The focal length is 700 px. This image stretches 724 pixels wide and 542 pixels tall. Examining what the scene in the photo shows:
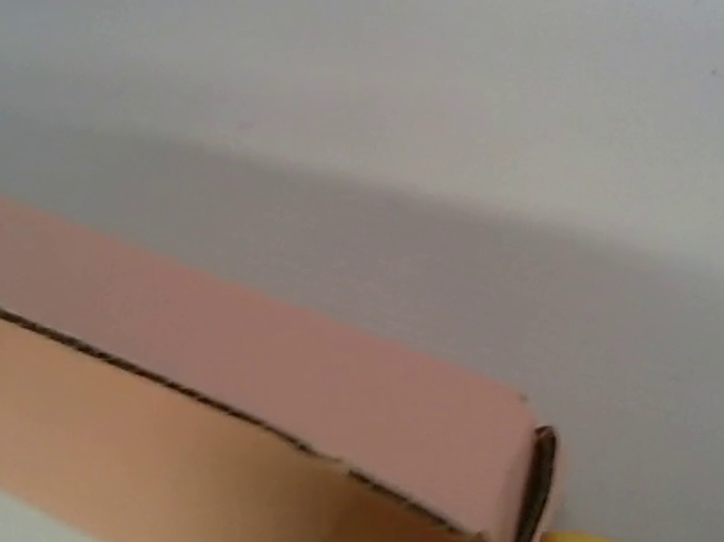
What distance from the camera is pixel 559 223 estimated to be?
0.735ft

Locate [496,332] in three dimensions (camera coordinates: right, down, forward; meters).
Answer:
(0.042, 0.019, 0.214)

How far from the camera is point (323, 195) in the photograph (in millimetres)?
247

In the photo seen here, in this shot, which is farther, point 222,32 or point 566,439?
point 222,32

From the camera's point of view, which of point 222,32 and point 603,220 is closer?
point 603,220

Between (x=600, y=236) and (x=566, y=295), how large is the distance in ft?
0.075

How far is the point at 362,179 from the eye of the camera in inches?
9.69

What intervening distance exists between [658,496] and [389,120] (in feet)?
0.500

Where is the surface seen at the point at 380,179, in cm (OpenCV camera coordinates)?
(0.7, -3.2, 24.5)

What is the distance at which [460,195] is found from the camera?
9.27 inches

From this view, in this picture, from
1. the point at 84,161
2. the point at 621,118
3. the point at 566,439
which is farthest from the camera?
the point at 84,161

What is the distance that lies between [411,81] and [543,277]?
0.298ft

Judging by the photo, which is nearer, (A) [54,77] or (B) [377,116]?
(B) [377,116]

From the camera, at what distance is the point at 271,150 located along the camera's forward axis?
25.9 centimetres

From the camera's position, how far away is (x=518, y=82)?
0.249m

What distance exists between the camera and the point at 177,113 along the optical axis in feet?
0.906

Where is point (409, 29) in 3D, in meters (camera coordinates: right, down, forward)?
(0.018, -0.091, 0.268)

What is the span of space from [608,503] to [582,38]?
0.161 meters

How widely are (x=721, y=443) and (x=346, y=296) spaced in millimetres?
119

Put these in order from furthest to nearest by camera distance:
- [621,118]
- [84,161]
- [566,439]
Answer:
[84,161]
[621,118]
[566,439]

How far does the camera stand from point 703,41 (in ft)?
0.785

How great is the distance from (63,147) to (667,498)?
25.1cm

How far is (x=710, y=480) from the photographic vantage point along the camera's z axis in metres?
0.184
